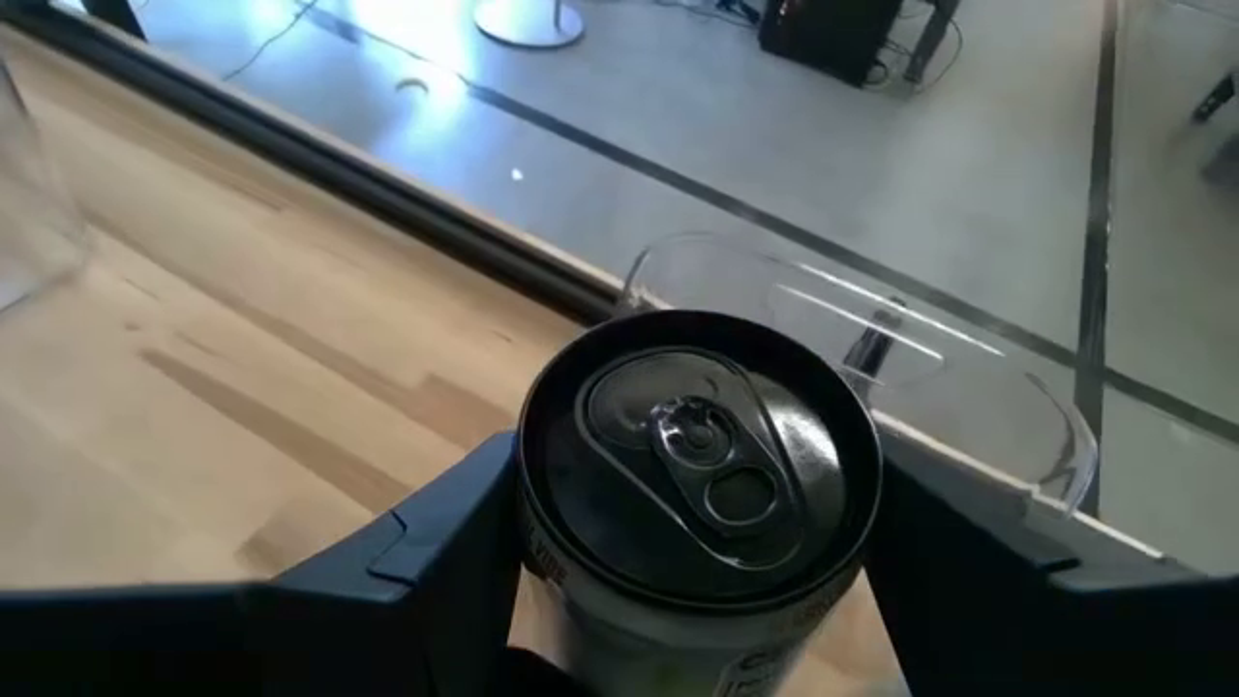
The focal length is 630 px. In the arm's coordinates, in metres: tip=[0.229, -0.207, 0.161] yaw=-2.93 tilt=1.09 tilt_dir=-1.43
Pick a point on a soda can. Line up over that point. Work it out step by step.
Soda can: at (697, 465)
Spot straight below the gripper: (694, 457)
Offset right in the image ≈ -0.004 m
Offset up in the image ≈ -0.015 m
Image right, in the arm's axes = (cos(yaw), sin(yaw)) = (cos(-2.93), sin(-2.93)) = (-0.978, -0.210)
Image up, in the arm's axes = (-sin(yaw), cos(yaw)) = (0.210, -0.978)
Move = offset right × image right + offset up × image up = -0.004 × (-0.978, -0.210) + (-0.015) × (0.210, -0.978) = (0.001, 0.016) m
Target = tip + move = (0.229, -0.207) + (0.001, 0.016) = (0.230, -0.191) m
Distance to move = √(0.001² + 0.016²) = 0.016 m
Lined up to begin with (within 0.02 m)? 0.016 < 0.02, so yes
